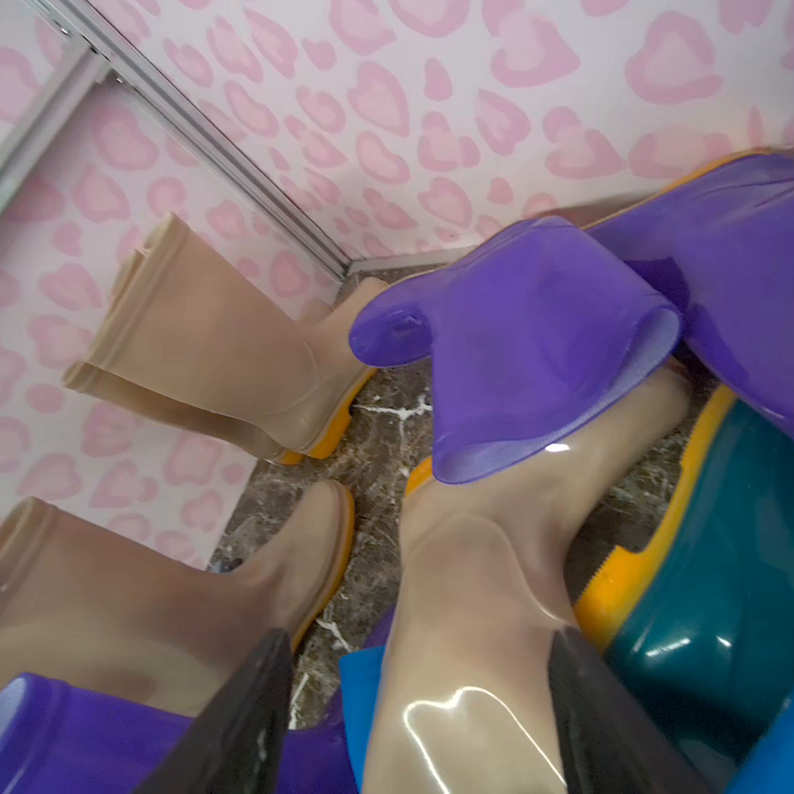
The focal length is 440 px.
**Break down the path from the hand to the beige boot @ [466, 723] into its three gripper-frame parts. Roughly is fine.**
0.03 m right / 0.15 m down / 0.07 m forward.

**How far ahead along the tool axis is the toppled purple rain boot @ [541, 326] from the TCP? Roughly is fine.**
Approx. 0.24 m.

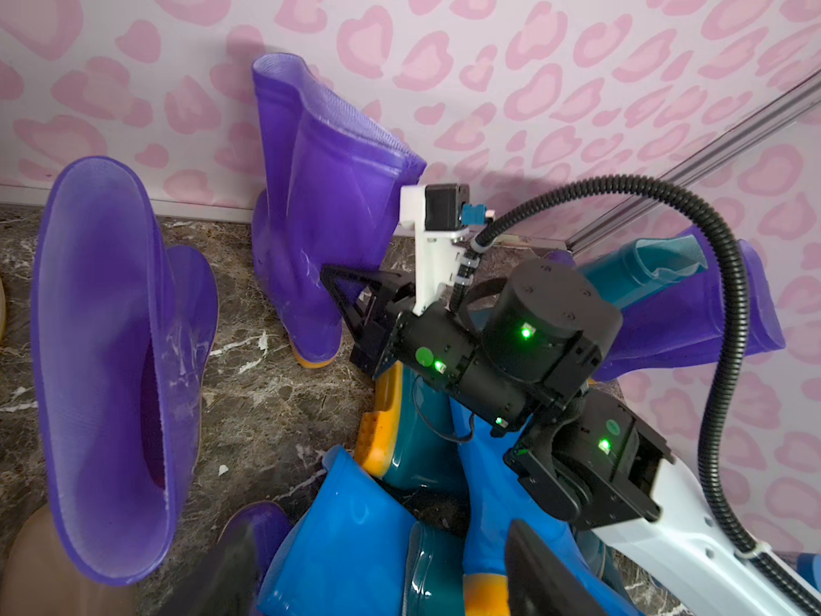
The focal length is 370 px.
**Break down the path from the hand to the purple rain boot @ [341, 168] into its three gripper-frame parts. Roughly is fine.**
0.03 m left / 0.06 m up / 0.24 m forward.

